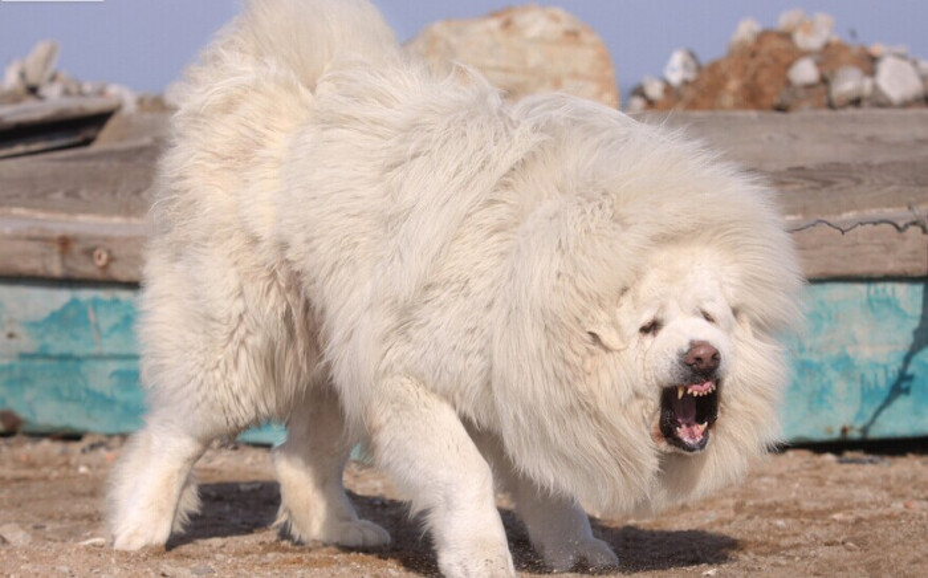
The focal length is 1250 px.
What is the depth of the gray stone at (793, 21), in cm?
1482.8
